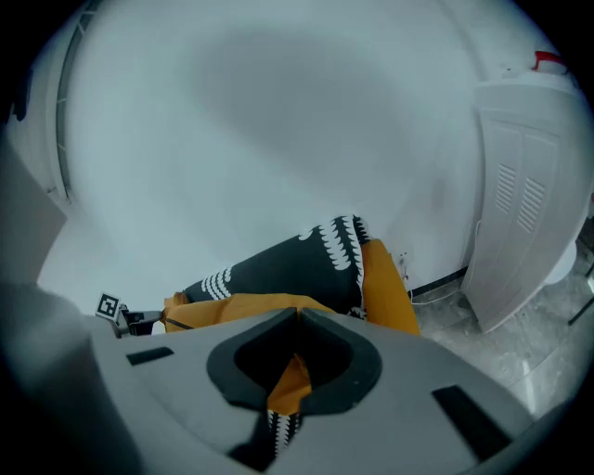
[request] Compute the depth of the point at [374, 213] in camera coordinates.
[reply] 36.1 centimeters
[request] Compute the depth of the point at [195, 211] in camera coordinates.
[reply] 42.7 centimeters
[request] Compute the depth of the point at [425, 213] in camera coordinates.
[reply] 32.9 centimeters
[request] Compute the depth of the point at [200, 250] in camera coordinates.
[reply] 55.0 centimeters
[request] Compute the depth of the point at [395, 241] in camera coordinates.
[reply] 40.4 centimeters
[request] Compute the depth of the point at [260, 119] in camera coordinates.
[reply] 24.9 centimeters
